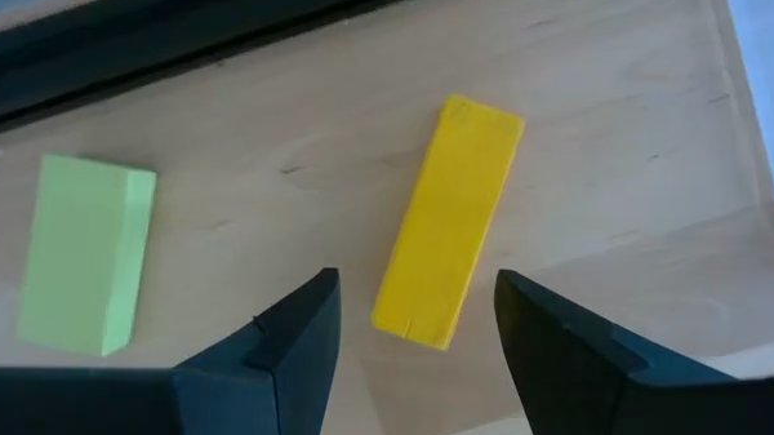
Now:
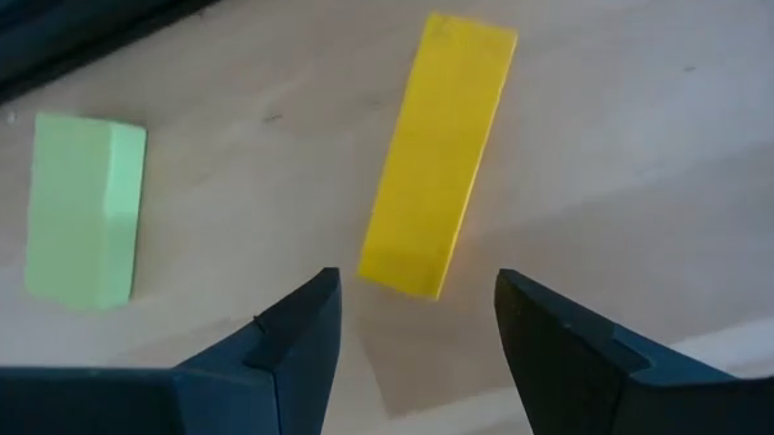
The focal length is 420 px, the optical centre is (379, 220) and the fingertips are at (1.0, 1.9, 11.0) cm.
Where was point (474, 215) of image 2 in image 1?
[480, 273]
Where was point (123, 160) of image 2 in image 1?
[133, 205]
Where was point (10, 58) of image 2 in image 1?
[16, 97]
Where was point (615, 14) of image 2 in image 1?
[602, 109]
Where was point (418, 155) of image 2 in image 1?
[436, 220]
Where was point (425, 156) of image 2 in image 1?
[442, 221]
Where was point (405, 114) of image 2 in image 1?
[424, 181]
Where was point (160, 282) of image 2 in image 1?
[161, 327]
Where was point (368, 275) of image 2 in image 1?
[380, 325]
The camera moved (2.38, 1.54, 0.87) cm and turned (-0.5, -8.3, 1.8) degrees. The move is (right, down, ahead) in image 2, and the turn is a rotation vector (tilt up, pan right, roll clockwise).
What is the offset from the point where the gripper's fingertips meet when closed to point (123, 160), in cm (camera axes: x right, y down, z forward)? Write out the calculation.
Same point in image 1: (133, 205)
Lens distortion: small
With the camera's turn undone = (133, 205) rotated by (0.5, 8.3, -1.8) degrees = (208, 209)
Parallax in x = 208 - 123 = 85 px
Pixels from centre = 208 - 379 = -171 px
Depth = (focal length · move right - pixels from centre · move ahead) / parallax = (420 · 2.38 - (-171) · 0.87) / 85 = (999.6 - (-148.77)) / 85 = 1148.37 / 85 = 13.5 cm
Right of the camera = (x - centre x) · depth / focal length = (123 - 379) · 13.5 / 420 = -8.2 cm
Down from the camera = (y - centre y) · depth / focal length = (160 - 220) · 13.5 / 420 = -1.9 cm
From the fingertips = (right, down, depth) - fingertips = (-8.2, -1.9, 13.5) - (1.0, 1.9, 11.0) = (-9.2, -3.8, 2.5) cm
Between the fingers? no
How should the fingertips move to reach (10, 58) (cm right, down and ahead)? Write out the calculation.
Same point in image 1: (16, 97)
Lens distortion: small
With the camera's turn undone = (16, 97) rotated by (0.5, 8.3, -1.8) degrees = (107, 115)
Parallax in x = 107 - 10 = 97 px
Pixels from centre = 107 - 379 = -272 px
Depth = (focal length · move right - pixels from centre · move ahead) / parallax = (420 · 2.38 - (-272) · 0.87) / 97 = (999.6 - (-236.64)) / 97 = 1236.24 / 97 = 12.7 cm
Right of the camera ≈ -11.3 cm
Down from the camera ≈ -5.0 cm
From the fingertips = (right, down, depth) - fingertips = (-11.3, -5.0, 12.7) - (1.0, 1.9, 11.0) = (-12.3, -6.9, 1.7) cm
Between the fingers? no
